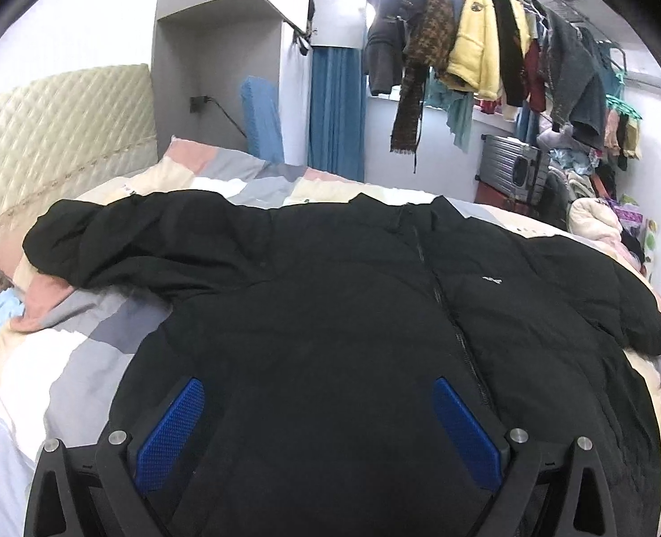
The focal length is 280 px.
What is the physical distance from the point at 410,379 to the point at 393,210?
35.8 centimetres

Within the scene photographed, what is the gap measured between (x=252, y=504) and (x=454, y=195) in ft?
8.03

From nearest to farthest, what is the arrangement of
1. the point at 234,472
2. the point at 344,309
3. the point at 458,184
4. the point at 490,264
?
the point at 234,472 < the point at 344,309 < the point at 490,264 < the point at 458,184

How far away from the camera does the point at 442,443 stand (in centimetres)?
13.7

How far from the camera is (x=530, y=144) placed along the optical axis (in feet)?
5.20

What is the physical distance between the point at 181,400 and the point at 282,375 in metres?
0.12

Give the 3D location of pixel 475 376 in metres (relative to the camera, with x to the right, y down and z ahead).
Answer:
(0.124, 0.087, 0.195)

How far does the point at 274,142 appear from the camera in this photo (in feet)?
3.51

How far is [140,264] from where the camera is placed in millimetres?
290

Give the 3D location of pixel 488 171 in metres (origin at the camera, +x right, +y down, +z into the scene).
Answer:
(1.229, -0.784, 1.802)

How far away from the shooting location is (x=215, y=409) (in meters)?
0.17

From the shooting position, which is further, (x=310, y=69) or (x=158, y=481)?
(x=310, y=69)

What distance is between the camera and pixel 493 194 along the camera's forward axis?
1746mm

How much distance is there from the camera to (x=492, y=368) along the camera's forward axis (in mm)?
197

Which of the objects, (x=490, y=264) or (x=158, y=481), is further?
(x=490, y=264)

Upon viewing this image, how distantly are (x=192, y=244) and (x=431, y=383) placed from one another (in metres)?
0.30

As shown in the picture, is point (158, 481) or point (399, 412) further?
point (399, 412)

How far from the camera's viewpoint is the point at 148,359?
0.18 metres

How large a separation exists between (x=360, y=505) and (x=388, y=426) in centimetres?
5.7

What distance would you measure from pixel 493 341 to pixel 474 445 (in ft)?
0.66

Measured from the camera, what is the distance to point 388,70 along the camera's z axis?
1197 millimetres

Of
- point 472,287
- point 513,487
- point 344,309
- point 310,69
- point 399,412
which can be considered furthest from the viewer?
point 310,69

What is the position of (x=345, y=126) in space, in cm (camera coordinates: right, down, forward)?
(11.8, -105.2, 184.2)
